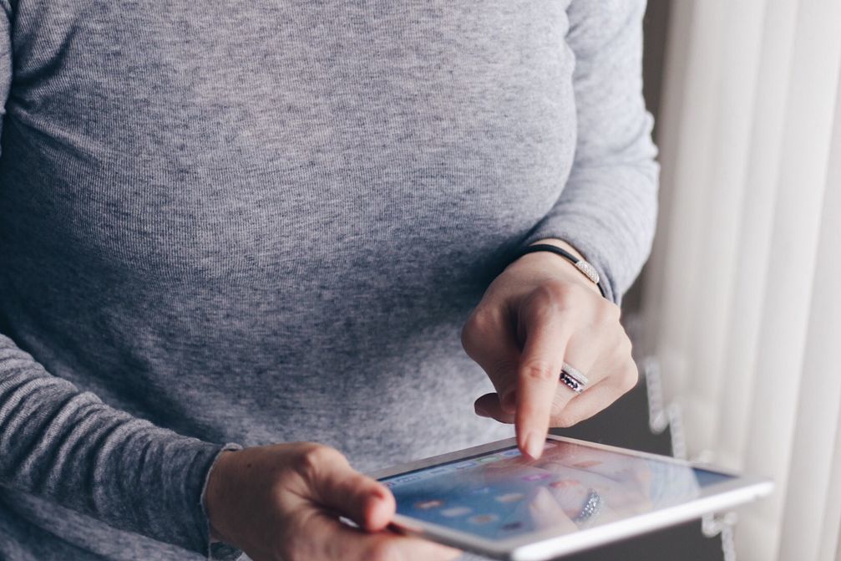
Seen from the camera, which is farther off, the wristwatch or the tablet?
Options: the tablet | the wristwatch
the wristwatch
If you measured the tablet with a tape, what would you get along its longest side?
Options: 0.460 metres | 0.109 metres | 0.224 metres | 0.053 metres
0.224 metres
